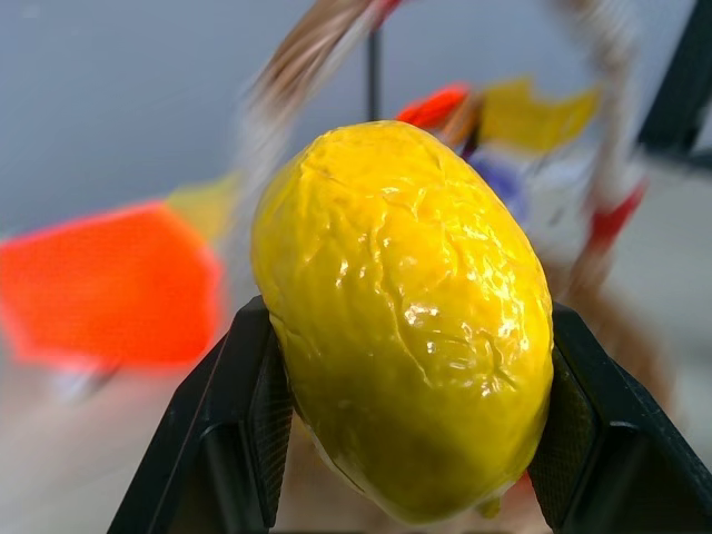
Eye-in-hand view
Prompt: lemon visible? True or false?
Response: True

